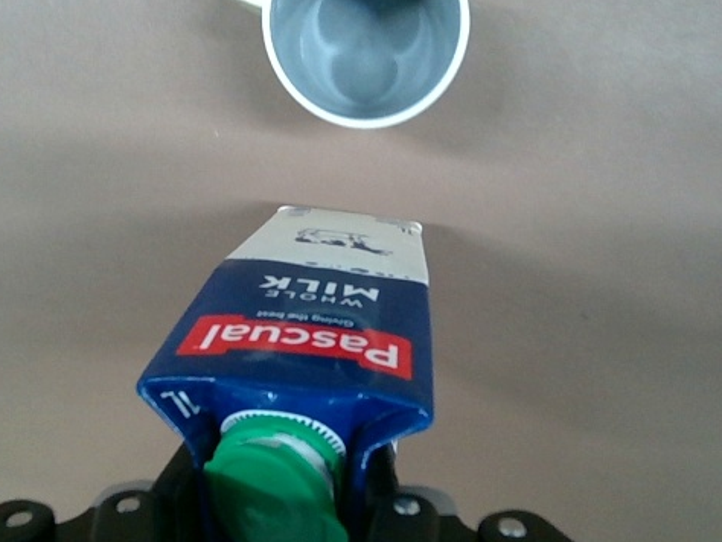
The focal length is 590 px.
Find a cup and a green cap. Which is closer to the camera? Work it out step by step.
Cup: pixel (361, 2), depth ≈ 31.7 cm
Green cap: pixel (274, 471), depth ≈ 12.3 cm
Comparison: 12.3 < 31.7
Closer: green cap
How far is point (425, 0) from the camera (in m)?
0.296
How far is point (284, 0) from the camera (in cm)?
25.8
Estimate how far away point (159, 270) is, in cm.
37.3
